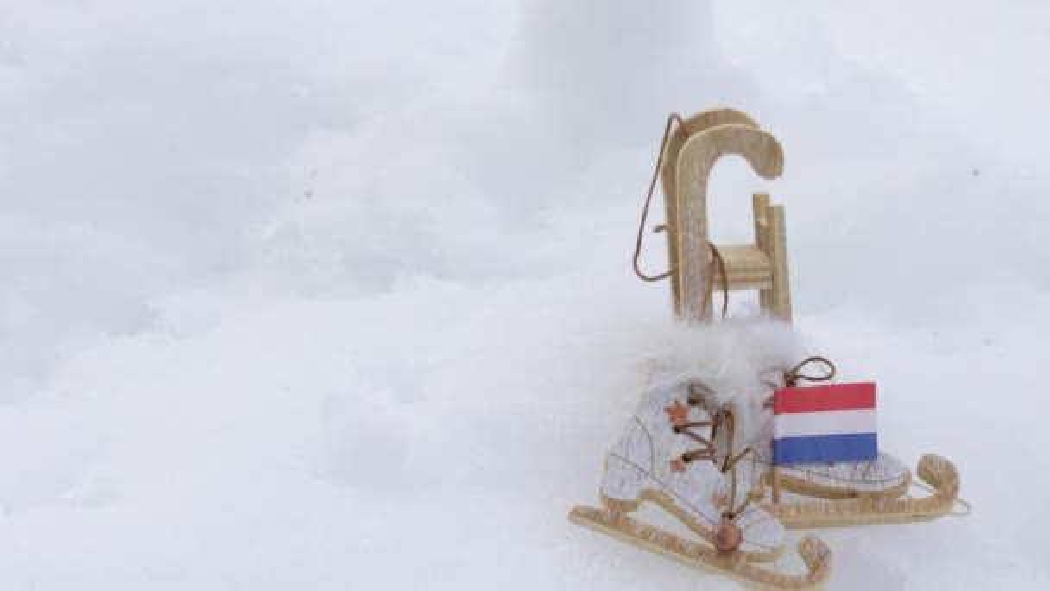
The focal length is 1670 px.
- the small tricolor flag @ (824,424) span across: 0.03 m
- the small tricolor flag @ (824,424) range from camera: 0.57 m
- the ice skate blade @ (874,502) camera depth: 0.56 m
